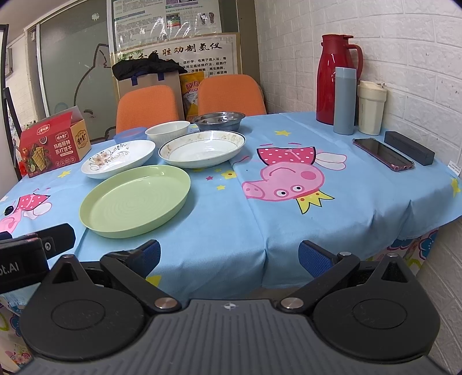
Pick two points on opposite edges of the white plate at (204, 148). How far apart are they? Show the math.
Physical size ≈ 16.9 cm
Edge pixels: (160, 156), (244, 143)
Size in pixels = √((244 - 160)² + (156 - 143)²) = 85 px
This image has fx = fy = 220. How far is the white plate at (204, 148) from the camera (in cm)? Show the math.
Depth = focal length · physical size / size in pixels = 220 · 16.9 / 85 = 43.7 cm
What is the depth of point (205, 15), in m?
1.158
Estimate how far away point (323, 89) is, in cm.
57.4
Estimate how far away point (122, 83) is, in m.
1.155
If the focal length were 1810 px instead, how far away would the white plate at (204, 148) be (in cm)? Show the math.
Depth = focal length · physical size / size in pixels = 1810 · 16.9 / 85 = 359.9 cm
